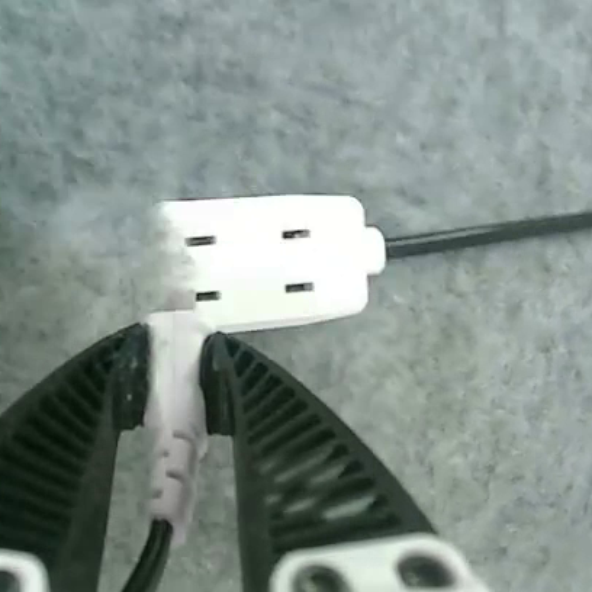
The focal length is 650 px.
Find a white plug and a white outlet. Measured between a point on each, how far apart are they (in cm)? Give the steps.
White plug: pixel (176, 433), depth ≈ 12.3 cm
White outlet: pixel (274, 261), depth ≈ 14.7 cm
Gap in the image plane ≈ 3.8 cm
Depth gap = 14.7 - 12.3 = 2.4 cm
Distance = √(gap in the image plane² + depth gap²) = √(3.8² + 2.4²) = 4.5 cm
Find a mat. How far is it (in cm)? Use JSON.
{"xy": [470, 41], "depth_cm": 17.3}
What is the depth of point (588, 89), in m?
0.187
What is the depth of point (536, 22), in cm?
17.8
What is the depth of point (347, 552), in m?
0.078
